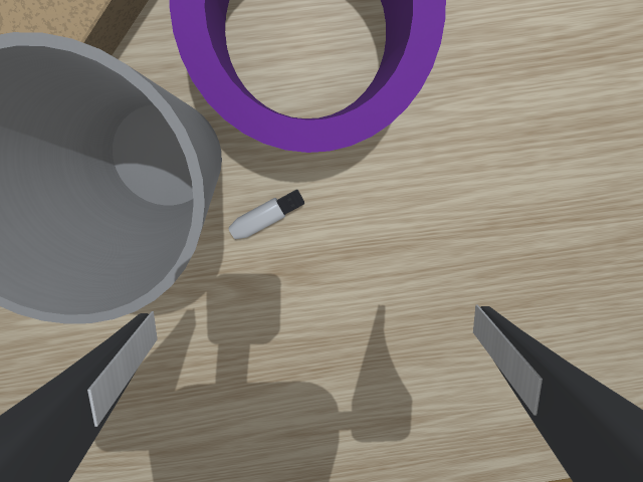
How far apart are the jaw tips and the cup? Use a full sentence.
The cup sits 5.1 in from the gripper's fingertips.
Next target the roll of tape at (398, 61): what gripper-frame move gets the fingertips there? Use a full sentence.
The gripper-frame move from the fingertips to the roll of tape is 1.3 in to the right, 3.1 in up and 2.5 in forward.
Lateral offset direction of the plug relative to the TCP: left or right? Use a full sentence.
Aligning the TCP with the plug requires a shift to the left.
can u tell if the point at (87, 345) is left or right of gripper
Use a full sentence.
In the photo, the point at (87, 345) is found to the left of the gripper.
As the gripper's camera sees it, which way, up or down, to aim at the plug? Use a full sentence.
For pointing at the plug, the required shift in the wrist image is up.
